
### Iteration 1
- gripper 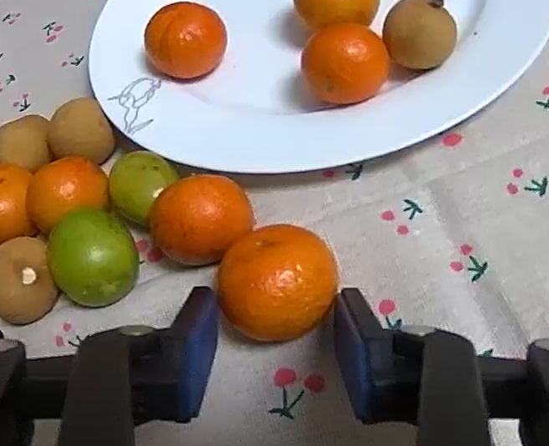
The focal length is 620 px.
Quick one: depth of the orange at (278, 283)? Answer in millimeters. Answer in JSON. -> {"answer_mm": 146}
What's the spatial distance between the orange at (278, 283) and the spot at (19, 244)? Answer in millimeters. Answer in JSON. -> {"answer_mm": 102}
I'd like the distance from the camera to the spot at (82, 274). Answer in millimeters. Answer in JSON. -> {"answer_mm": 189}
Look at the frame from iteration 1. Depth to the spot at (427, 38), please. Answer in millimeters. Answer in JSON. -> {"answer_mm": 197}

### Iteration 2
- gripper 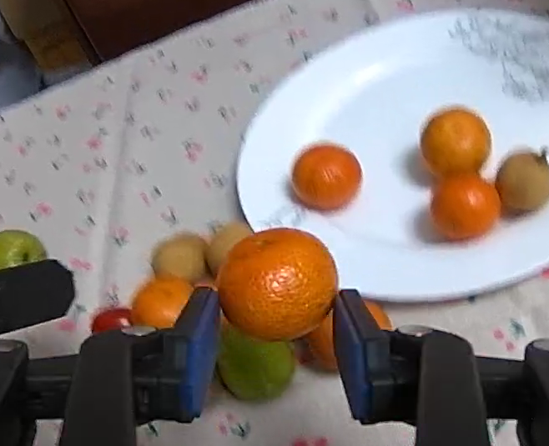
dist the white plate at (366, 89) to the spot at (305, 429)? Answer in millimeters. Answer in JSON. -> {"answer_mm": 200}
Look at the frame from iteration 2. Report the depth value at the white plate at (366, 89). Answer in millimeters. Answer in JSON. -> {"answer_mm": 350}
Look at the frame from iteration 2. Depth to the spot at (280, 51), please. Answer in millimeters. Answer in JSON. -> {"answer_mm": 414}
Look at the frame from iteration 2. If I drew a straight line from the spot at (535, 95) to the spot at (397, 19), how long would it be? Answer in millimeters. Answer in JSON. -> {"answer_mm": 131}
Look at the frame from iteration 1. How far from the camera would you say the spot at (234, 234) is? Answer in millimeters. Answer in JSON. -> {"answer_mm": 185}
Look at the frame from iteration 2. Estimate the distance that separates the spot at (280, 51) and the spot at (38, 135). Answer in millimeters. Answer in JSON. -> {"answer_mm": 198}
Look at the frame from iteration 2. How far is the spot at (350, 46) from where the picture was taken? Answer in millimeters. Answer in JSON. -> {"answer_mm": 368}
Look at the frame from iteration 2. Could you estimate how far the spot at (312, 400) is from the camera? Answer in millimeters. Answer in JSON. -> {"answer_mm": 238}
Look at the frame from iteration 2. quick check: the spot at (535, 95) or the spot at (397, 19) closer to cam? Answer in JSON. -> {"answer": "spot at (535, 95)"}
